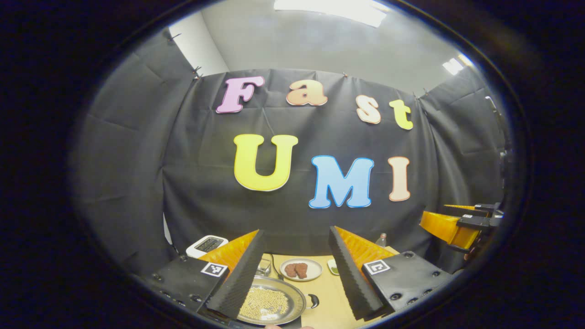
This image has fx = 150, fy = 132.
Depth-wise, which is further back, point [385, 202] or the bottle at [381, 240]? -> point [385, 202]
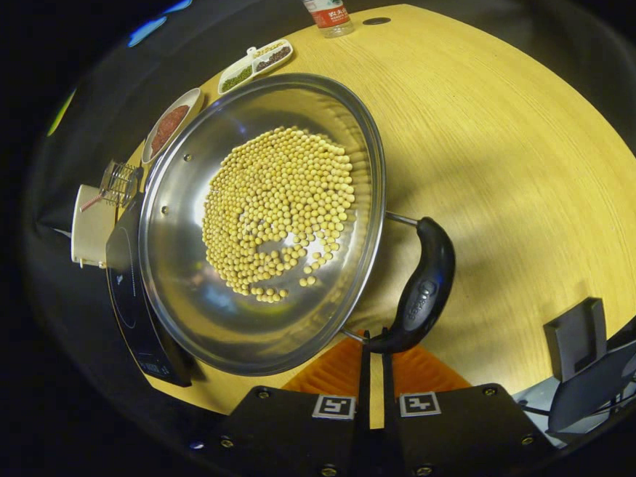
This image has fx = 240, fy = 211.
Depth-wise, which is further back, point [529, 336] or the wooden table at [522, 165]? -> wooden table at [522, 165]
